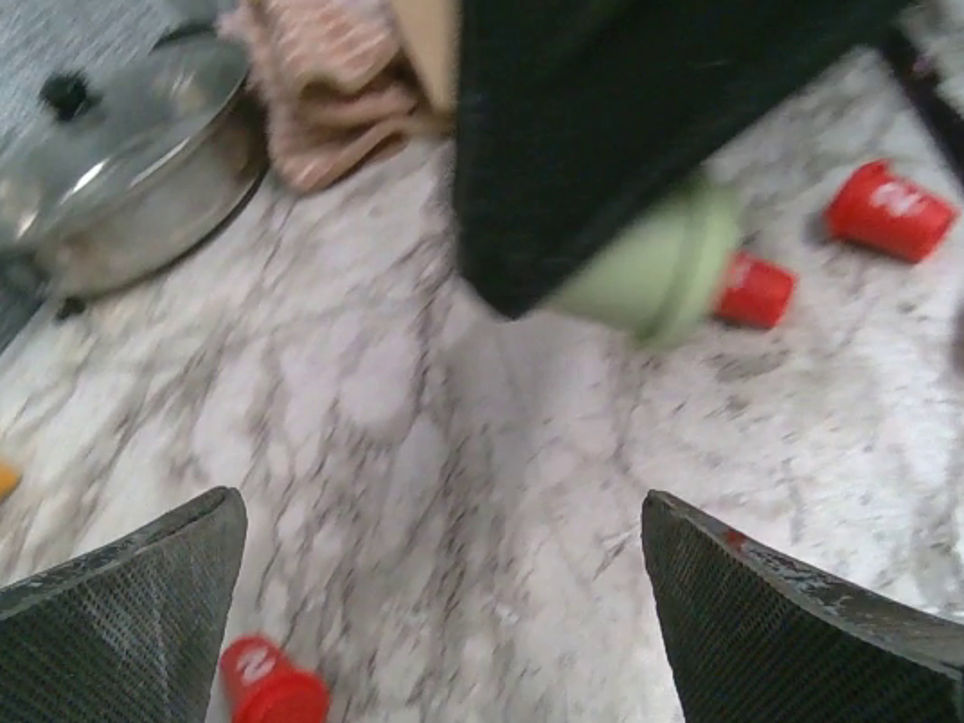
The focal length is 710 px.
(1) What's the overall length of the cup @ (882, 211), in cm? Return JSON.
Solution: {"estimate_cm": 4.5}
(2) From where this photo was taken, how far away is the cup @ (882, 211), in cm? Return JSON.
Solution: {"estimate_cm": 29.9}
